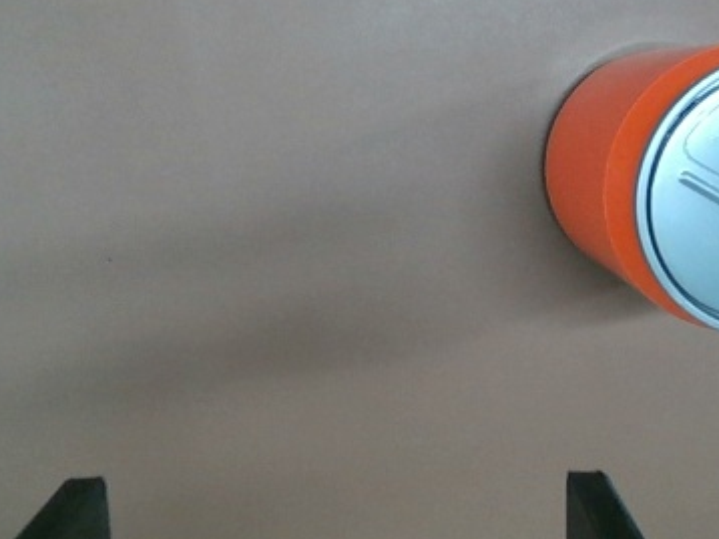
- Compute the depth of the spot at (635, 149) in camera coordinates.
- 43.1 cm
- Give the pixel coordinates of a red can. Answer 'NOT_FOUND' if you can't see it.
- (687, 210)
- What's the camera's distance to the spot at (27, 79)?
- 61.1 cm
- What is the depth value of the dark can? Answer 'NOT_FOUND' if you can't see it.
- NOT_FOUND
